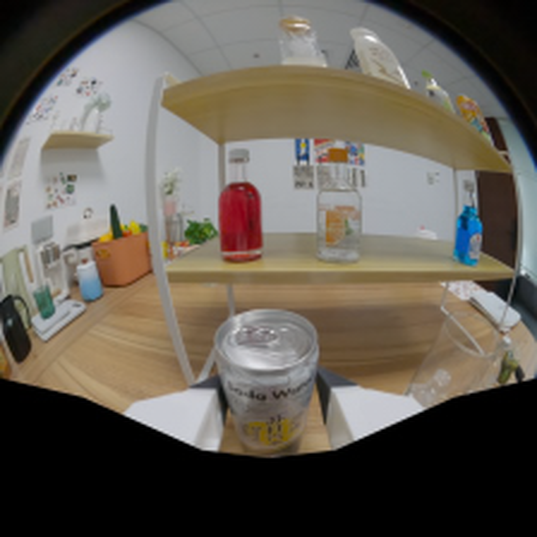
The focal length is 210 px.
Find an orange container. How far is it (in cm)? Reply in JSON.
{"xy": [121, 262], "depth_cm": 51.2}
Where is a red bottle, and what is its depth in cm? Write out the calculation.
Location: (238, 204)
Opposite edges: (219, 204), (260, 204)
Size in the image = 260 - 219 = 41 px
Physical size ~ 3.4 cm
Depth = focal length * physical size / size in the image = 210 * 3.4 / 41 = 17.4 cm
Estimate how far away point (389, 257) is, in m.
0.18
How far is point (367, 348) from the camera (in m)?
0.28
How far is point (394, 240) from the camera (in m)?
0.27
